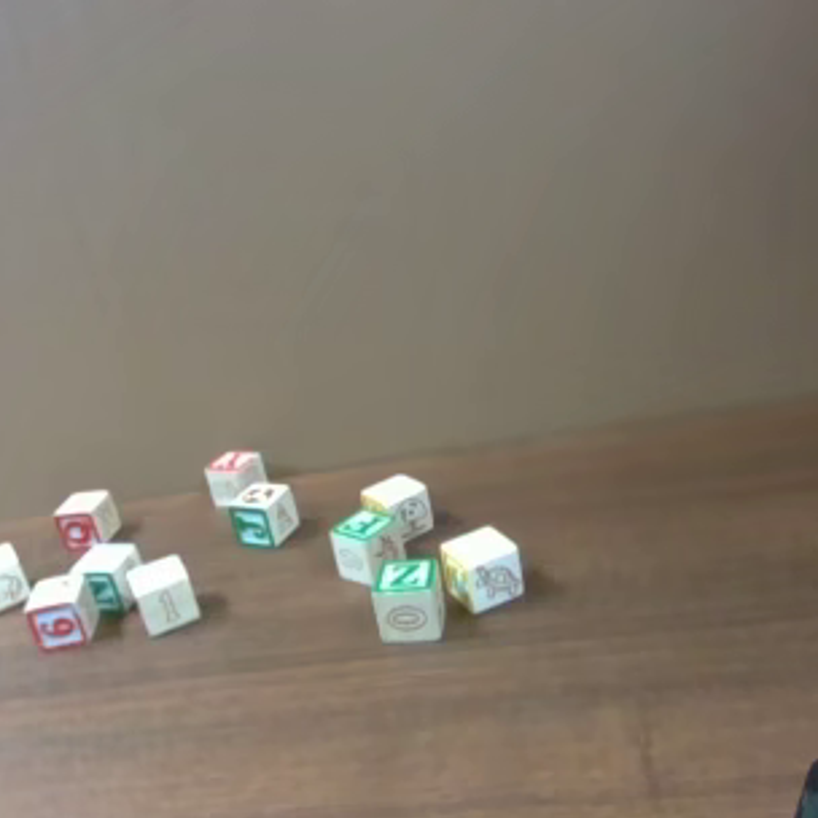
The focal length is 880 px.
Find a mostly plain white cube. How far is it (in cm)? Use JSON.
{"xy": [162, 590], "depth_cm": 47.7}
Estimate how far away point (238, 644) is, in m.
0.46
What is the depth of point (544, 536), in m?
0.50
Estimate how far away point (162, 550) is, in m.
0.58
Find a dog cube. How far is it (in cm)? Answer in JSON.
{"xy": [480, 555], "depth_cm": 43.9}
